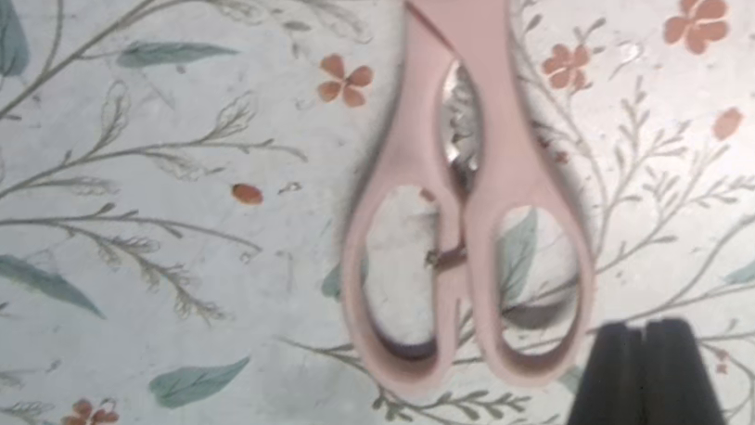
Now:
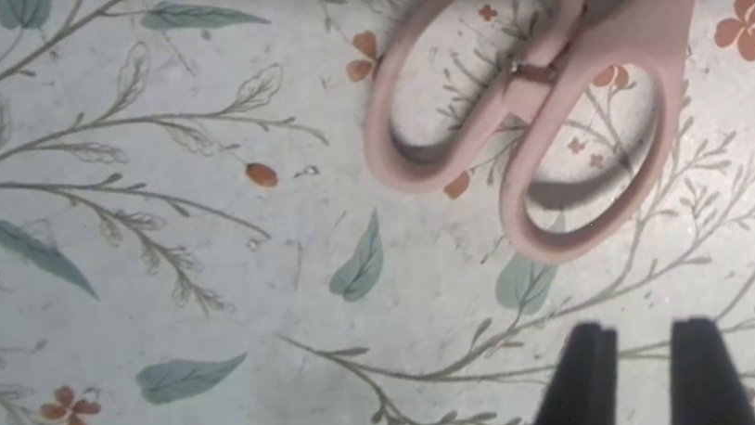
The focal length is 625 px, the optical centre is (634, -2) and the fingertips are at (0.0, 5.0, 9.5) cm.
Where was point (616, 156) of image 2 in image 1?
[579, 151]
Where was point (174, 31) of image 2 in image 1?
[149, 67]
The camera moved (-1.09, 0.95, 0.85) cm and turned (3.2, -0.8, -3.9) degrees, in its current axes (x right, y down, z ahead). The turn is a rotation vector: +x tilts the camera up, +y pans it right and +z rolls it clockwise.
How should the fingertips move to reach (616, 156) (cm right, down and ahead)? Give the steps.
Same point in image 1: (579, 151)
Lens distortion: small
With the camera's turn undone = (579, 151) rotated by (-3.2, 0.8, 3.9) degrees = (575, 184)
Shift in x = 575 - 616 = -41 px
Pixels from centre = 575 - 634 = -59 px
Depth = (focal length * move right - pixels from centre * move ahead) / shift = (625 * (-1.09) - (-59) * 0.85) / (-41) = (-681.25 - (-50.15)) / (-41) = -631.1 / (-41) = 15.4 cm
Right of the camera ≈ -0.5 cm
Down from the camera ≈ 3.7 cm
Offset = (right, down, depth) - fingertips = (-0.5, 3.7, 15.4) - (0.0, 5.0, 9.5) = (-0.5, -1.3, 5.9) cm
Would the fingertips close on that exact spot? no
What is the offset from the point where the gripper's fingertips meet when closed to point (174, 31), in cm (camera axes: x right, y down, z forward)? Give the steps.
Same point in image 1: (149, 67)
Lens distortion: small
With the camera's turn undone = (149, 67) rotated by (-3.2, 0.8, 3.9) degrees = (155, 69)
Shift in y = 69 - 31 = 38 px
Pixels from centre = 69 - (-2) = 71 px
Depth = (focal length * move down - pixels from centre * move ahead) / shift = (625 * 0.95 - 71 * 0.85) / 38 = (593.75 - 60.35) / 38 = 533.4 / 38 = 14.0 cm
Right of the camera = (x - centre x) * depth / focal length = (174 - 634) * 14.0 / 625 = -10.3 cm
Down from the camera = (y - centre y) * depth / focal length = (31 - (-2)) * 14.0 / 625 = 0.7 cm
Offset = (right, down, depth) - fingertips = (-10.3, 0.7, 14.0) - (0.0, 5.0, 9.5) = (-10.3, -4.3, 4.5) cm
Would the fingertips close on that exact spot? no
